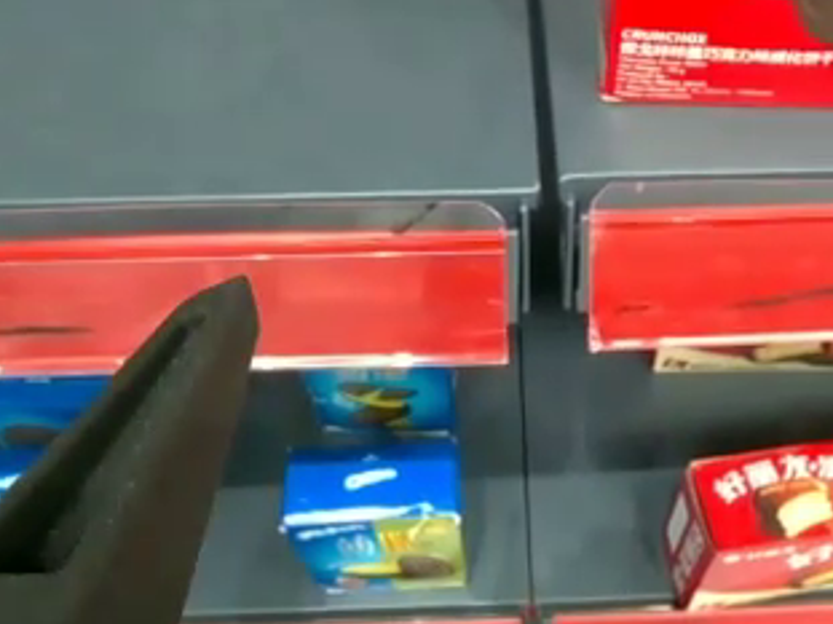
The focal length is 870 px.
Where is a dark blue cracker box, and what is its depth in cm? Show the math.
Location: (370, 520)
Endpoints: (282, 525), (458, 511)
Size in the image = sqrt((458 - 282)**2 + (525 - 511)**2) = 177 px
True size ~ 9.6 cm
Depth = focal length * true size / size in the image = 870 * 9.6 / 177 = 47.2 cm
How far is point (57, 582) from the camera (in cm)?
7.4
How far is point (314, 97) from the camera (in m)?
0.241
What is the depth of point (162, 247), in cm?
21.9
